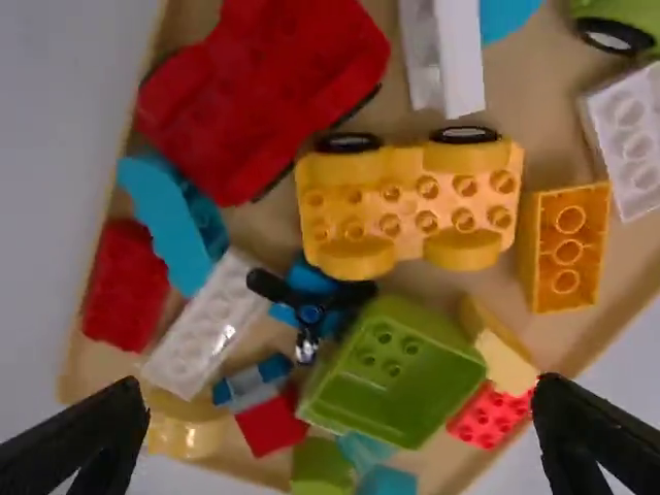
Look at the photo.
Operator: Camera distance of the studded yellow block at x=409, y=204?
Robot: 0.173m
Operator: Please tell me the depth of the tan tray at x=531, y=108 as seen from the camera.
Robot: 0.180m
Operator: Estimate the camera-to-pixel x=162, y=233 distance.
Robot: 0.171m
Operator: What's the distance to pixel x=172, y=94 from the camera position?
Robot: 0.148m
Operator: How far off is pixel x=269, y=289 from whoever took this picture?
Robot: 0.187m
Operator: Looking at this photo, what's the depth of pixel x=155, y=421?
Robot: 0.236m
